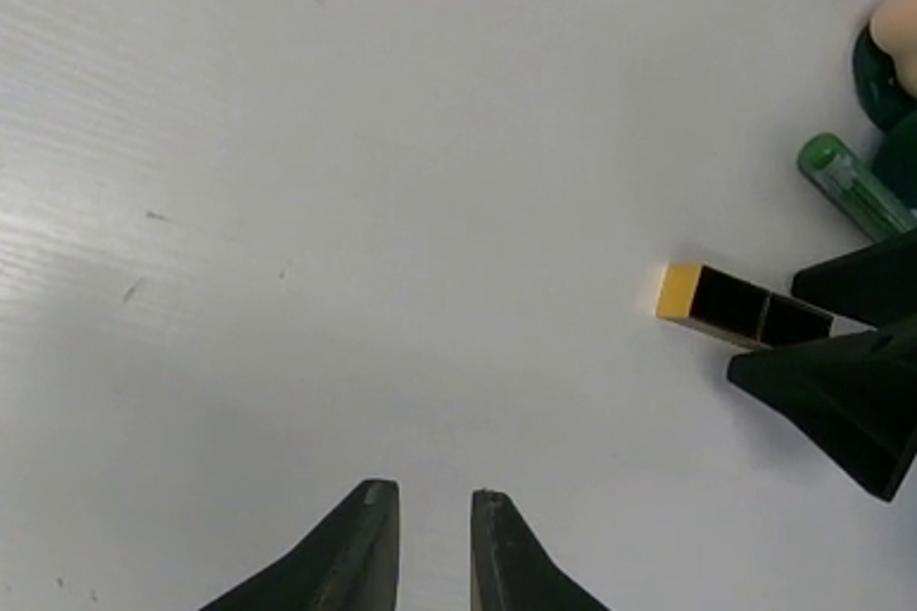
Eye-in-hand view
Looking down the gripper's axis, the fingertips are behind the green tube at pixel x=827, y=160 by 0.253 m.
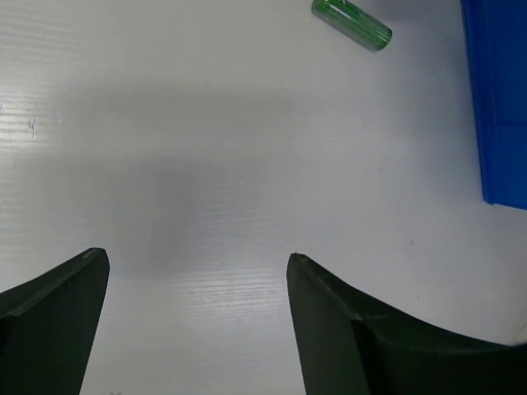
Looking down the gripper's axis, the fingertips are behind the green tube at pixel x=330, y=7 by 0.227 m.
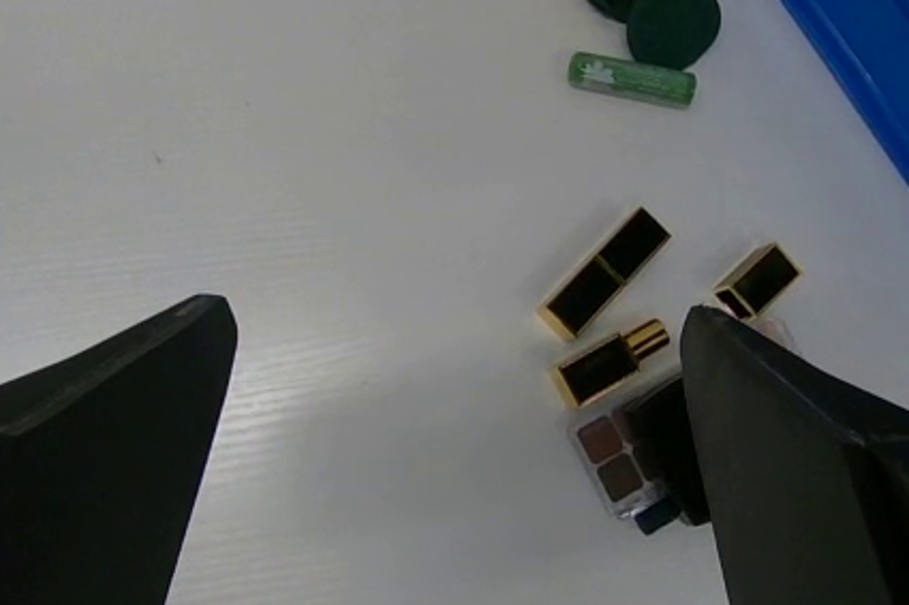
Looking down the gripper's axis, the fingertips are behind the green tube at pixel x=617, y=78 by 0.266 m.
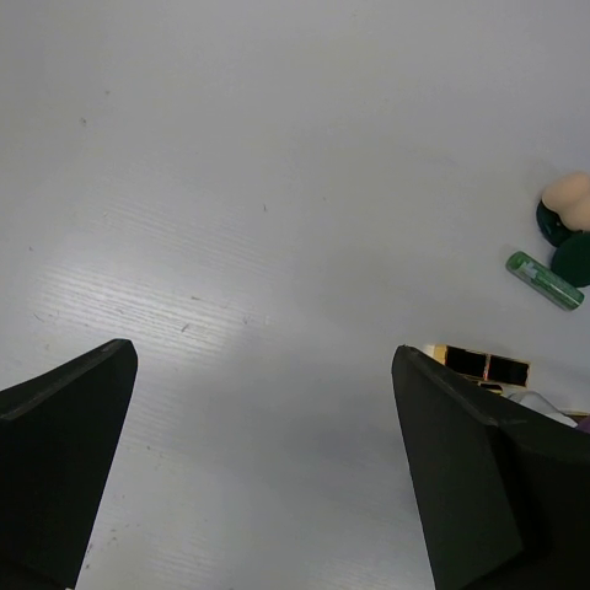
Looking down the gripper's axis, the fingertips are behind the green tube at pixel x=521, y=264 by 0.203 m.
